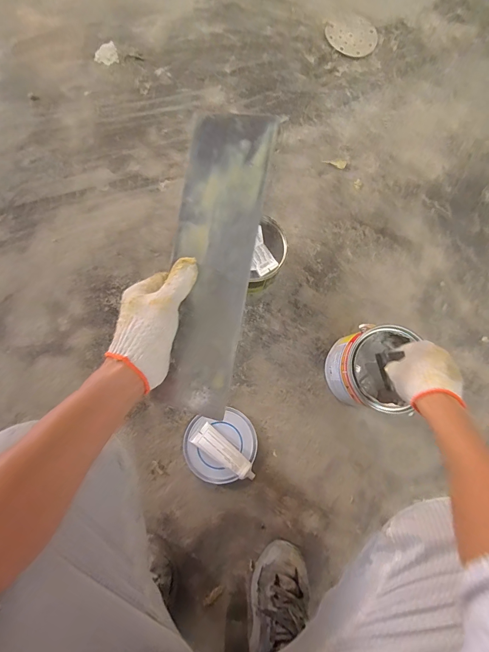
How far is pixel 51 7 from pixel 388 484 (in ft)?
4.919

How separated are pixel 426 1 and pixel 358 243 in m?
0.775

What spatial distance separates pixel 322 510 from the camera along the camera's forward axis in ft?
2.180

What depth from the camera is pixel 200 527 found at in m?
0.655

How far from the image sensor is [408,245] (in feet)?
2.517

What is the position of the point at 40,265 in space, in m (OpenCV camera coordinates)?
(-0.467, -0.139, 0.739)

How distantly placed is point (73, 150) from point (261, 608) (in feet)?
3.533

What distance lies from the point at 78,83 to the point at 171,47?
0.859ft

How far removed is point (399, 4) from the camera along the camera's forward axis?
886 millimetres

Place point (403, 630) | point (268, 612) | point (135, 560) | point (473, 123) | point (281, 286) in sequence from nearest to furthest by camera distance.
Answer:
point (403, 630) < point (135, 560) < point (268, 612) < point (281, 286) < point (473, 123)

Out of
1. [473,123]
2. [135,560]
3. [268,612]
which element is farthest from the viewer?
[473,123]

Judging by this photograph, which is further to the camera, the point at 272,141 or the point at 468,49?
the point at 468,49

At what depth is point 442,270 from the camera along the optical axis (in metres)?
0.761

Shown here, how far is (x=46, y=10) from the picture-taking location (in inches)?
34.41

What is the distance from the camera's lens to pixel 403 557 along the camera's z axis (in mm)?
365

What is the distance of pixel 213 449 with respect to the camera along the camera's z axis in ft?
2.155

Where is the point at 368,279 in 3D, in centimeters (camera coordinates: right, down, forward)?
(29.4, -11.0, 74.9)

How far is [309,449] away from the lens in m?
0.686

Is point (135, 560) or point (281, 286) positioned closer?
point (135, 560)

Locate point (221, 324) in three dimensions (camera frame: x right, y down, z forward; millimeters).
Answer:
(-27, -2, 366)

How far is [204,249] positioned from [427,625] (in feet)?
1.484

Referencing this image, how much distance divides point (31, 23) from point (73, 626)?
51.15 inches
